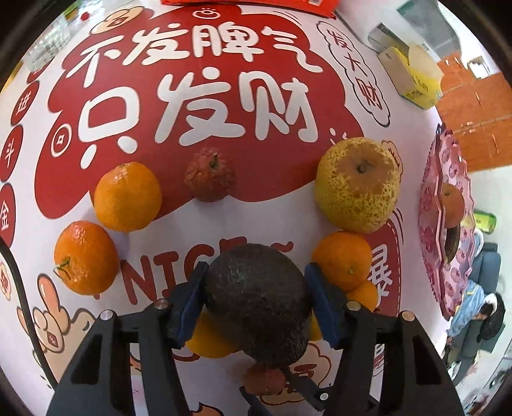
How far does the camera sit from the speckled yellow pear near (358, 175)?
10.9 cm
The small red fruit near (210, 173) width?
2.8 cm
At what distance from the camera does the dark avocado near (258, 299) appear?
8.1 cm
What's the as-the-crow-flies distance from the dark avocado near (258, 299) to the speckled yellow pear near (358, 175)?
9.3 cm
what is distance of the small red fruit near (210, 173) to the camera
10.3 cm
